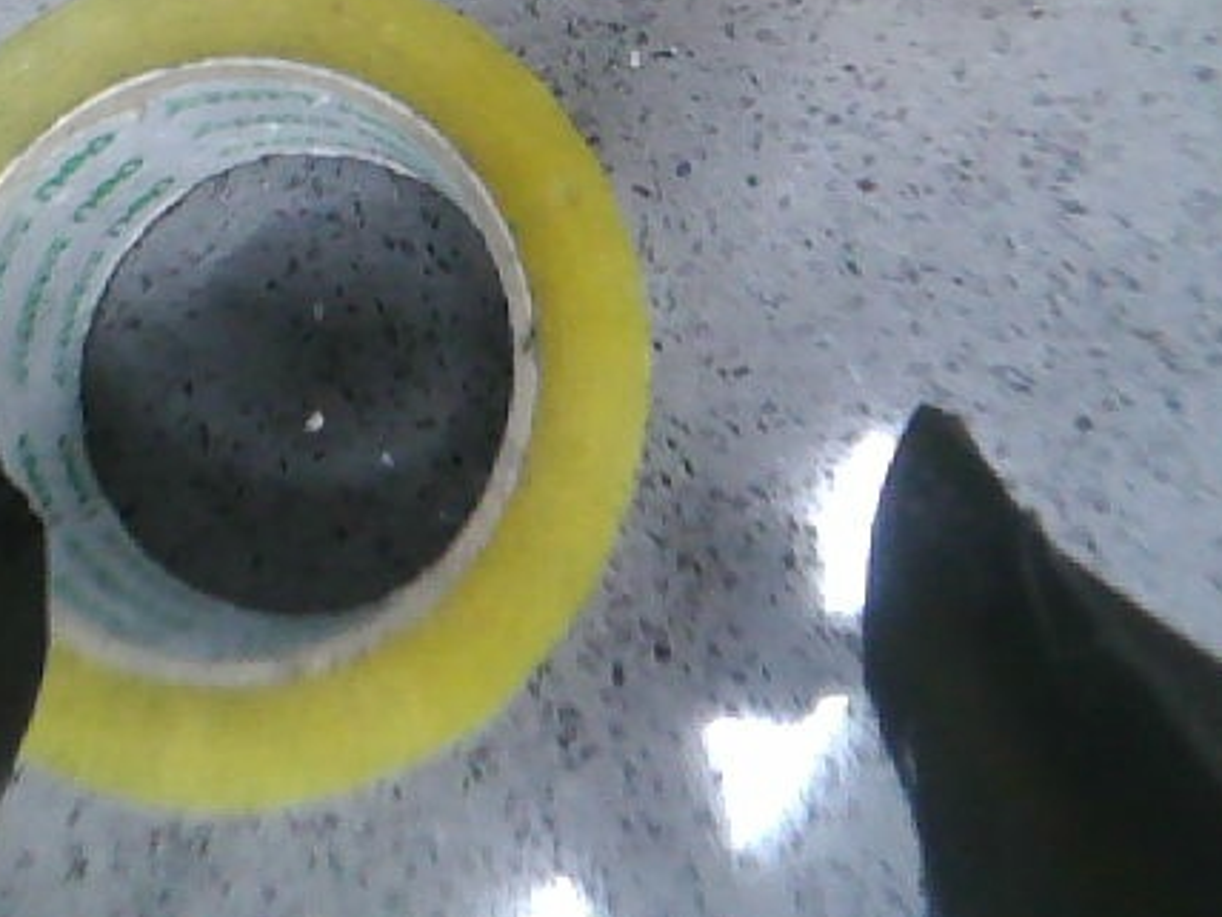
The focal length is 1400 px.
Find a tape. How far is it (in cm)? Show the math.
Location: (195, 69)
Endpoints: (6, 41), (498, 707)
Size in pixels = √((498 − 6)² + (707 − 41)²) = 828 px
True size ≈ 11.2 cm
Distance = focal length × true size ÷ size in pixels = 1400 × 11.2 ÷ 828 = 18.9 cm
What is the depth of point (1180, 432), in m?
0.218
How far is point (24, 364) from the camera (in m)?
0.214
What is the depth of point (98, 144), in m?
0.201
